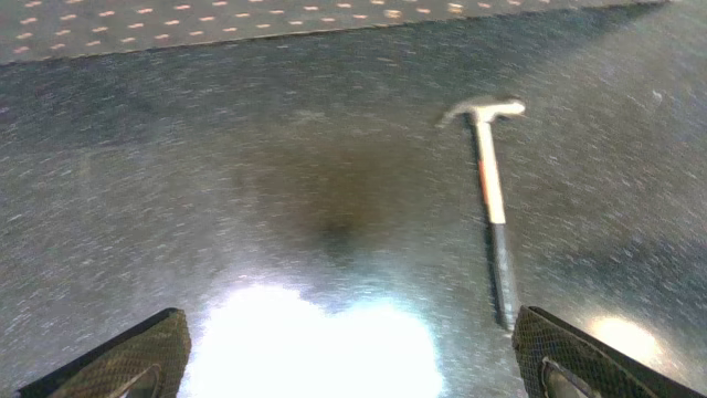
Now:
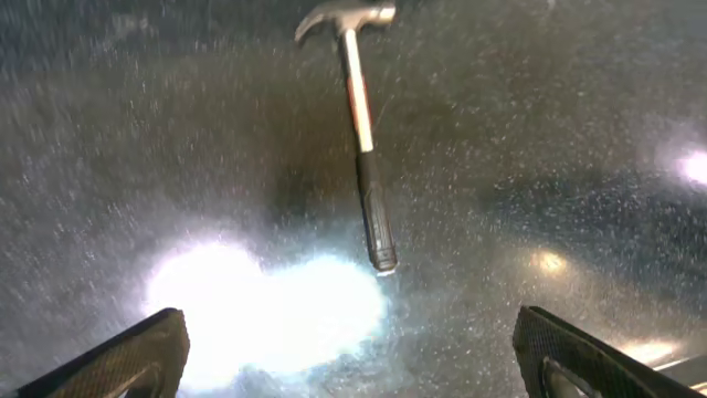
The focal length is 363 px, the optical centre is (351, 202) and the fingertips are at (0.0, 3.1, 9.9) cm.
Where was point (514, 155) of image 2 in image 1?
[631, 230]
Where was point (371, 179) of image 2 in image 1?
[500, 247]
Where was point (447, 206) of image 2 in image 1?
[567, 274]
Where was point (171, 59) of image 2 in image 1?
[335, 141]
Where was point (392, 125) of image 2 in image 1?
[516, 200]
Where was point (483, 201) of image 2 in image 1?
[602, 273]
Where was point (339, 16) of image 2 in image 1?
[474, 110]
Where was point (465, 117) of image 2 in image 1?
[582, 195]
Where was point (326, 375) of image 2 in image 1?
out of view
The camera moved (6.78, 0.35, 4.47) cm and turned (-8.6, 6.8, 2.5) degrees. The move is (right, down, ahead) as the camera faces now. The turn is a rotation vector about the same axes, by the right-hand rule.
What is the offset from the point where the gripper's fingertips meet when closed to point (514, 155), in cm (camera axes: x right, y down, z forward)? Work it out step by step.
Match in image 1: (631, 230)
Lens distortion: small
With the camera's turn undone = (631, 230) rotated by (8.6, -6.8, -2.5) degrees = (568, 165)
Parallax in x = 568 - 514 = 54 px
Pixels from centre = 568 - 351 = 217 px
Depth = (focal length * move right - pixels from centre * move ahead) / parallax = (363 * 6.78 - 217 * 4.47) / 54 = (2461.14 - 969.99) / 54 = 1491.15 / 54 = 27.6 cm
Right of the camera = (x - centre x) * depth / focal length = (514 - 351) * 27.6 / 363 = 12.4 cm
Down from the camera = (y - centre y) * depth / focal length = (155 - 202) * 27.6 / 363 = -3.6 cm
Offset = (right, down, depth) - fingertips = (12.4, -3.6, 27.6) - (0.0, 3.1, 9.9) = (12.4, -6.7, 17.7) cm
Would the fingertips close on that exact spot? no
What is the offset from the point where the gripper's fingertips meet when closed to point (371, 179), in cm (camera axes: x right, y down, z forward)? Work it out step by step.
Match in image 1: (500, 247)
Lens distortion: small
With the camera's turn undone = (500, 247) rotated by (8.6, -6.8, -2.5) degrees = (452, 186)
Parallax in x = 452 - 371 = 81 px
Pixels from centre = 452 - 351 = 101 px
Depth = (focal length * move right - pixels from centre * move ahead) / parallax = (363 * 6.78 - 101 * 4.47) / 81 = (2461.14 - 451.47) / 81 = 2009.67 / 81 = 24.8 cm
Right of the camera = (x - centre x) * depth / focal length = (371 - 351) * 24.8 / 363 = 1.4 cm
Down from the camera = (y - centre y) * depth / focal length = (179 - 202) * 24.8 / 363 = -1.6 cm
Offset = (right, down, depth) - fingertips = (1.4, -1.6, 24.8) - (0.0, 3.1, 9.9) = (1.4, -4.7, 14.9) cm
Would the fingertips close on that exact spot? no
